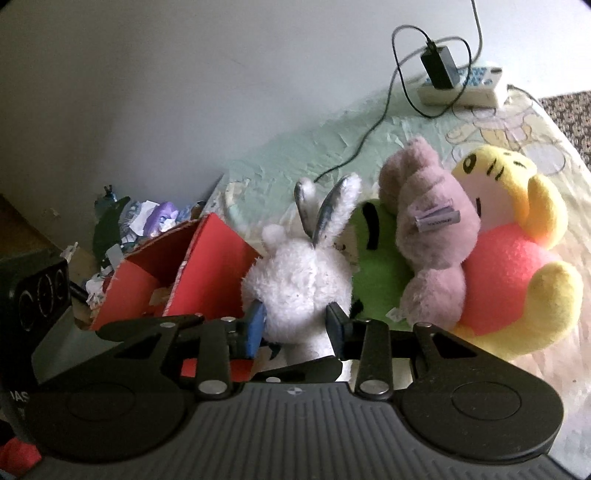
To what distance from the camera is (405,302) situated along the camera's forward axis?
163 millimetres

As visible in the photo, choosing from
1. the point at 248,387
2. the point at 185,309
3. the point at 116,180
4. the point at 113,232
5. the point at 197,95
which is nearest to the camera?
the point at 248,387

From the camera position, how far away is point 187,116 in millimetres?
659

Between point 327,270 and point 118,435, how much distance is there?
5.07 inches

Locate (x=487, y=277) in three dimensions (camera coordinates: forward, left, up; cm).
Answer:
(13.6, -11.5, -2.4)

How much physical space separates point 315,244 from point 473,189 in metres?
0.126

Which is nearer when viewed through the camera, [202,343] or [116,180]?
[202,343]

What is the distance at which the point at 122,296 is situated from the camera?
426 mm

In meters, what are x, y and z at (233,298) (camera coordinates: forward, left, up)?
(0.308, 0.075, -0.070)

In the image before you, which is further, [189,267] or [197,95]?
[197,95]

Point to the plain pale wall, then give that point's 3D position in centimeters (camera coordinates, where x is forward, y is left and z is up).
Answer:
[166, 92], at (60.1, 35.6, 39.5)

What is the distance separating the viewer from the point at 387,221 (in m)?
0.212

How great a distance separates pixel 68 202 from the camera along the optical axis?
1.137m

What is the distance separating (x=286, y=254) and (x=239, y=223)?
38.8cm

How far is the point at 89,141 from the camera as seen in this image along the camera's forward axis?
0.766 metres

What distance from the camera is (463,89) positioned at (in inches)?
12.54

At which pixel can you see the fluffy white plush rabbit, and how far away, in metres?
(295, 284), 0.142 metres

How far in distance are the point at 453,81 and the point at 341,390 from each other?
452 mm

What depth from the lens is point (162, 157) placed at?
794mm
